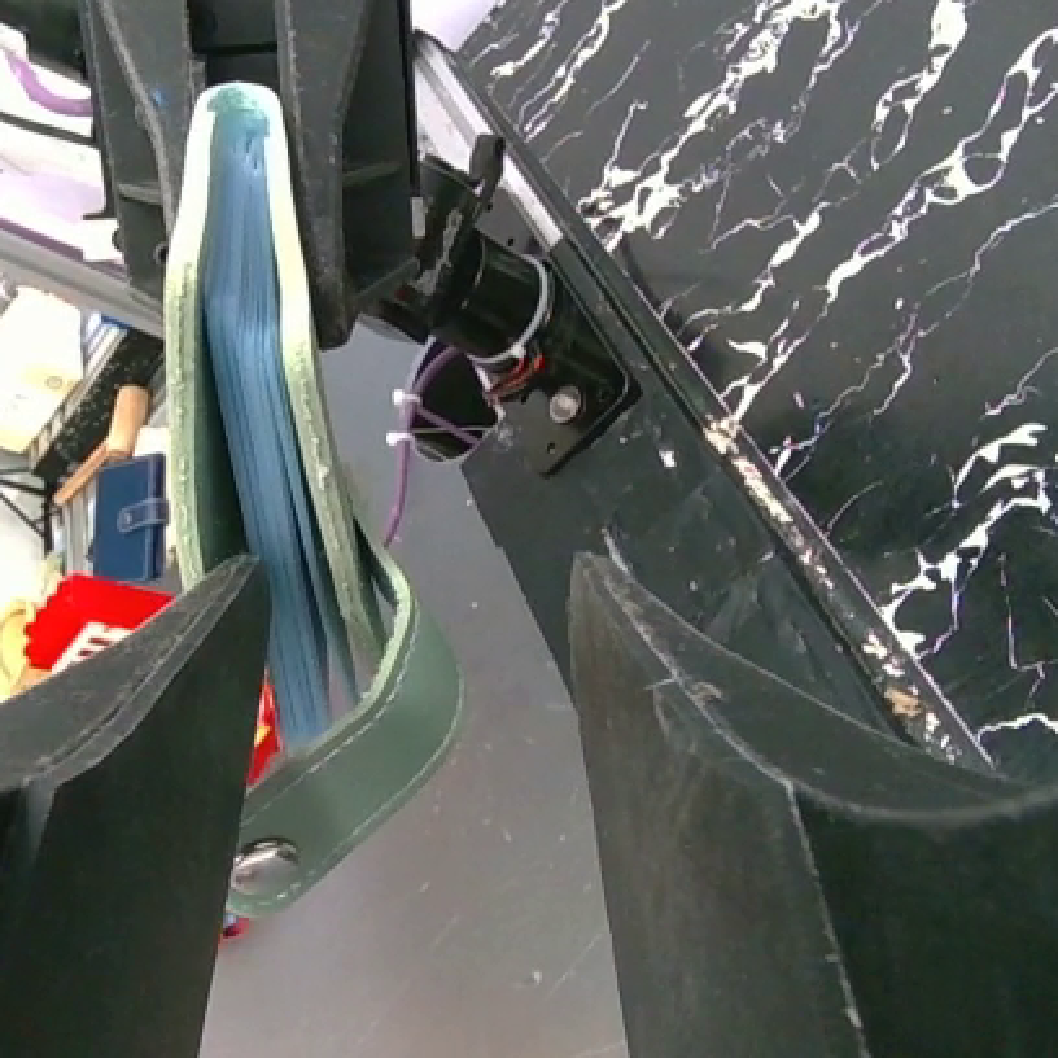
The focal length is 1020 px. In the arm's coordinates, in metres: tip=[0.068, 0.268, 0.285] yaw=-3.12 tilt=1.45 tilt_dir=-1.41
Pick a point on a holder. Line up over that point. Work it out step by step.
Holder: at (250, 333)
Going straight down, the gripper lands at: (416, 581)
Gap right in the picture ≈ 0.004 m
Gap up in the picture ≈ 0.025 m
Picture right, in the arm's axes = (cos(yaw), sin(yaw)) = (cos(-3.12), sin(-3.12)) = (-1.000, -0.022)
Picture up, in the arm's axes = (-sin(yaw), cos(yaw)) = (0.022, -1.000)
Move = gap right × picture right + gap up × picture up = 0.004 × (-1.000, -0.022) + 0.025 × (0.022, -1.000) = (-0.003, -0.025) m
Goal = tip + move = (0.068, 0.268) + (-0.003, -0.025) = (0.065, 0.243) m
Distance to move = √((-0.003)² + (-0.025)²) = 0.025 m
Lined up before the move (within 0.02 m)? 0.025 ≥ 0.02, so no
